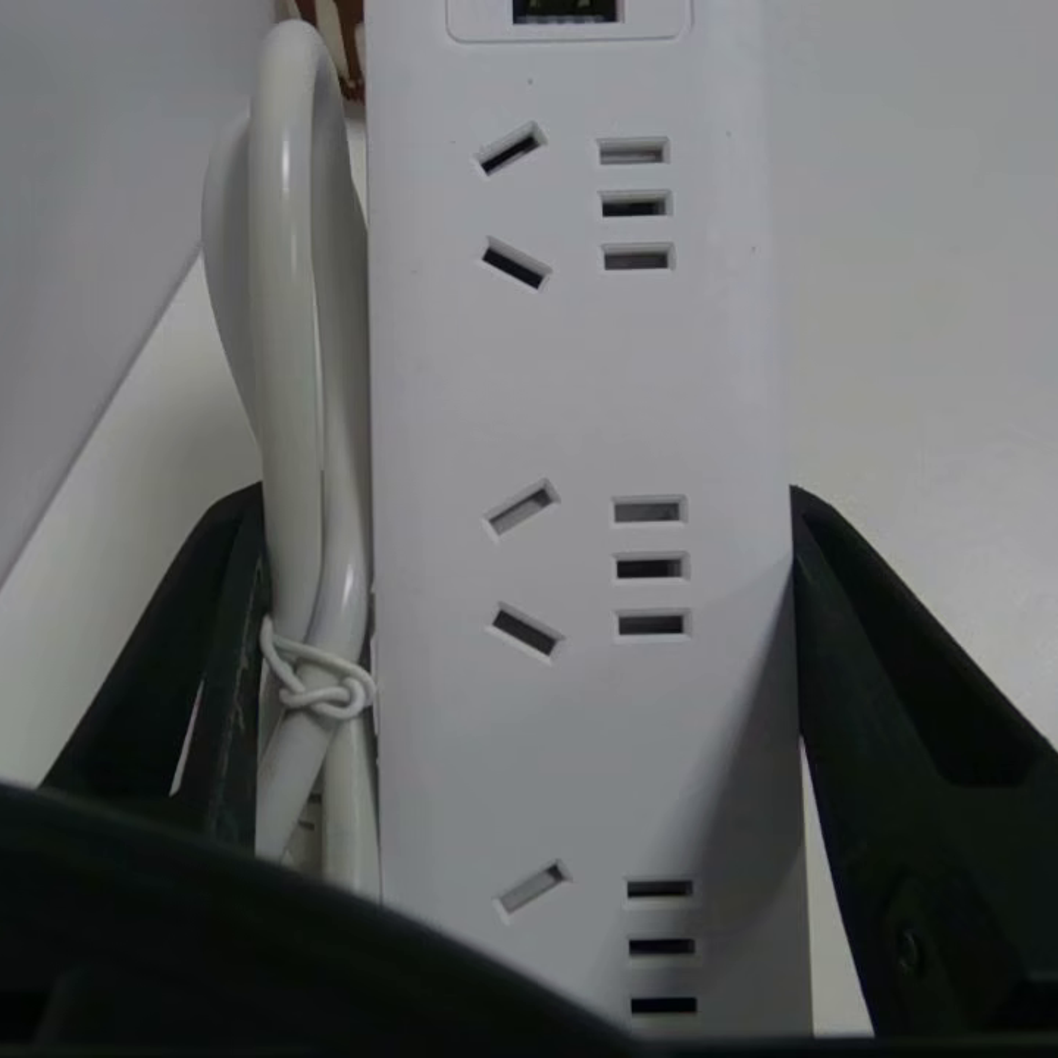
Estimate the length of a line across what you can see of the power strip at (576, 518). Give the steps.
Physical span ~ 4.6 cm
Edges: (374, 525), (789, 511)
Span in pixels = sqrt((789 - 374)**2 + (525 - 511)**2) = 415 px
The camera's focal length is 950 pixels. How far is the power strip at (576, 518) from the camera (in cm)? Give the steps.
Distance = focal length * physical span / span in pixels = 950 * 4.6 / 415 = 10.5 cm
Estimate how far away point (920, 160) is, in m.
0.289
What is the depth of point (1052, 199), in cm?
28.0
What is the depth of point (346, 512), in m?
0.110
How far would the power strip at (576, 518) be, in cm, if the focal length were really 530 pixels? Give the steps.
Distance = focal length * physical span / span in pixels = 530 * 4.6 / 415 = 5.9 cm
